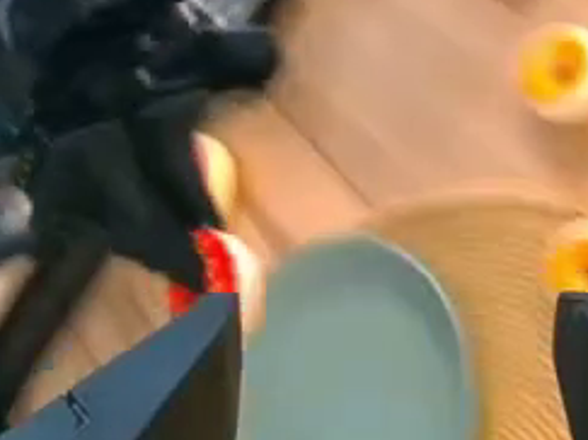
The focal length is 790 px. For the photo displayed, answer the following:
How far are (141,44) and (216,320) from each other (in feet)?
0.83

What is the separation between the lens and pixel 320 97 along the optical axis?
0.55m

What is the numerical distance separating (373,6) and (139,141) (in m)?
0.26

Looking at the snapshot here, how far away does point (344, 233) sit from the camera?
0.49 metres

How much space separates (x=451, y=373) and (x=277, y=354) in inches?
4.88

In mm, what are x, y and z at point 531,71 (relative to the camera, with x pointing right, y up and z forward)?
(125, 79, 407)

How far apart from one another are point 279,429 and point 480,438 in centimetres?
13.2

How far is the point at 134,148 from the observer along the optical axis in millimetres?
327

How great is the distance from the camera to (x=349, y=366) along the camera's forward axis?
1.490 feet

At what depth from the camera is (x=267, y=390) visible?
19.25 inches

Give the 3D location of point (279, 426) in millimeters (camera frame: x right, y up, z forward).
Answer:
(-8, -124, 476)

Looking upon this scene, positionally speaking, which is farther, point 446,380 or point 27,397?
point 27,397

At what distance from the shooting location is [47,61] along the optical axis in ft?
1.02

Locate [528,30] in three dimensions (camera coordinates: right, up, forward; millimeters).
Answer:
(134, 109, 441)

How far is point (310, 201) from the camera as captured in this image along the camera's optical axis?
1.716ft

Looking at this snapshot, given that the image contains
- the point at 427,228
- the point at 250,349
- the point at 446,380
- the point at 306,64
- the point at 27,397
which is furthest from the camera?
the point at 27,397

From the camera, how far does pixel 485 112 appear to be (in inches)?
17.53

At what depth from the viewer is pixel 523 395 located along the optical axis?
382 millimetres

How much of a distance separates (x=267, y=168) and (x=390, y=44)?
0.12m

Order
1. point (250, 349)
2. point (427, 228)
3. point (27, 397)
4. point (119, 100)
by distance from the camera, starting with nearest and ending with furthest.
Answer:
point (119, 100)
point (427, 228)
point (250, 349)
point (27, 397)

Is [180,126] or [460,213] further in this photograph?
[460,213]

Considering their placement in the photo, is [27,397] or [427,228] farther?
[27,397]

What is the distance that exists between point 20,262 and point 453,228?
1.448ft
